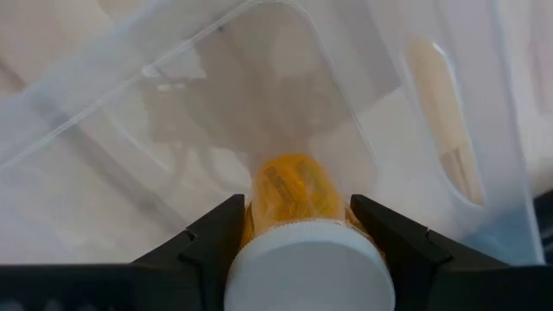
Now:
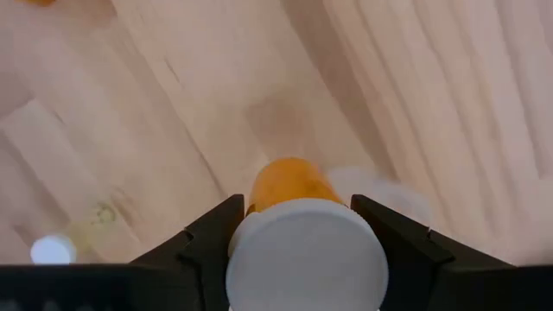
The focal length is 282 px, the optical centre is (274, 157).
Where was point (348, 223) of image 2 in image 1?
moved
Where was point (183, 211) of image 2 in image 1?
out of view
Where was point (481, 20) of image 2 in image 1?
out of view
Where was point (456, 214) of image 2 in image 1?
[477, 79]
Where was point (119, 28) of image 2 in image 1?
out of view
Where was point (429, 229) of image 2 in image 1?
on the gripper
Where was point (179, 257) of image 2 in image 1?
on the gripper
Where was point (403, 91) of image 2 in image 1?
out of view
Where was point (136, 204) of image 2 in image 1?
out of view
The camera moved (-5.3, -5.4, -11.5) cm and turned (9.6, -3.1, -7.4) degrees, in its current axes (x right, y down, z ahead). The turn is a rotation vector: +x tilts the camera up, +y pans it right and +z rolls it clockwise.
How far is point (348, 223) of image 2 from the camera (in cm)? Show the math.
Same point in image 1: it moved, so can't triangulate
Depth by eye ≈ 7.8 cm
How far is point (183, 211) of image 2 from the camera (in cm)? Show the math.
Same point in image 1: out of view, so can't triangulate
Depth by eye ≈ 24.6 cm
